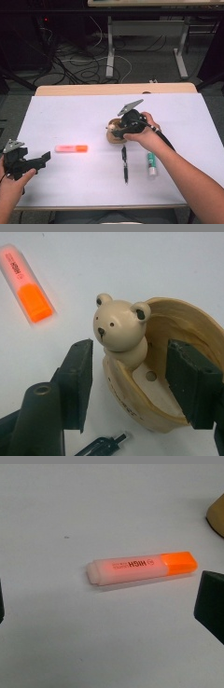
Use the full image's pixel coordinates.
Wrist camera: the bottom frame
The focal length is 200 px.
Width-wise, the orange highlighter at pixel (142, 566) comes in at twenty-three millimetres.
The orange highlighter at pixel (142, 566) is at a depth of one hundred ninety-seven millimetres.
